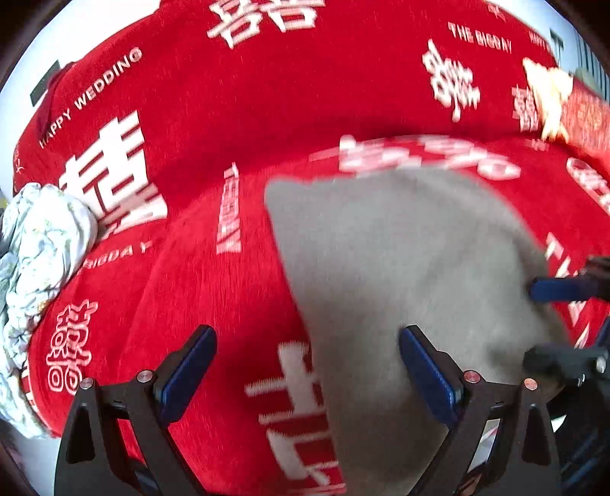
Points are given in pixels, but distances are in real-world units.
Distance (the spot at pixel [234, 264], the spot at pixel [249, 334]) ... 9 cm.
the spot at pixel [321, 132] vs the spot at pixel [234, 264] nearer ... The spot at pixel [234, 264].
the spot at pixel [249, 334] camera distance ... 19 cm.
